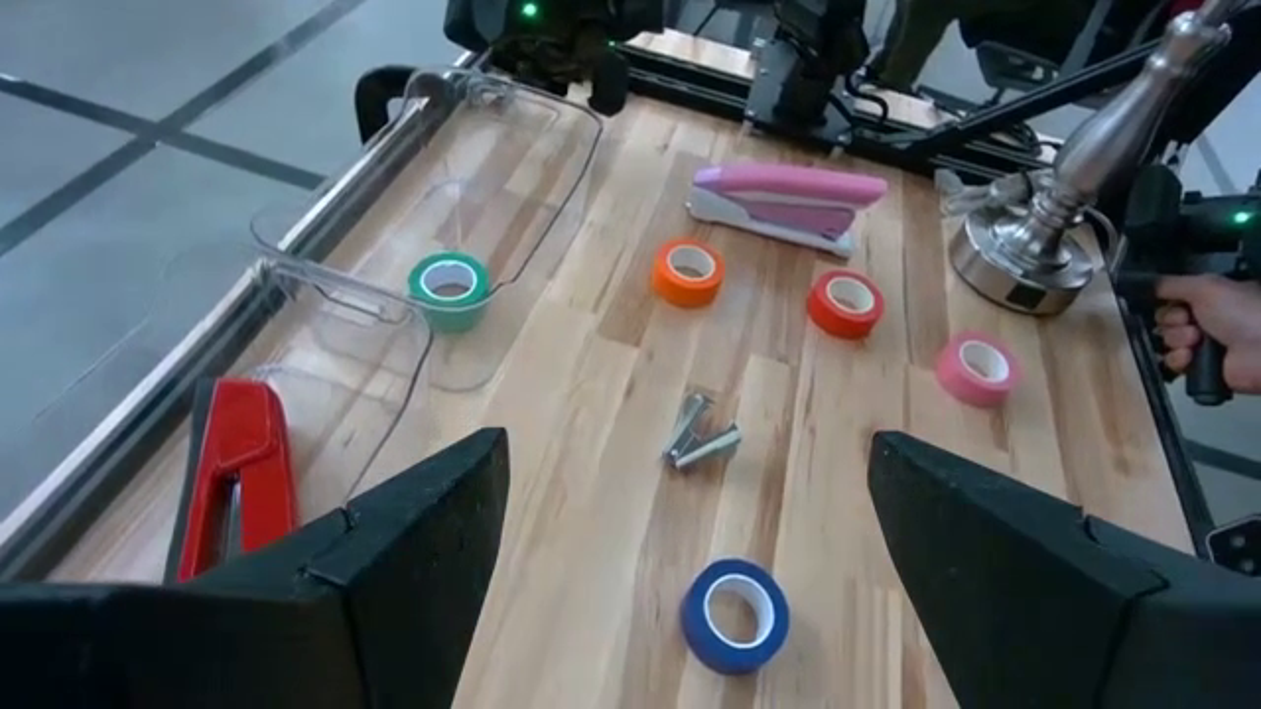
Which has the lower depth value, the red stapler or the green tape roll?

red stapler

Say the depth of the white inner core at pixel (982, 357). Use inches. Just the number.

21.5

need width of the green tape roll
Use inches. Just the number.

2.3

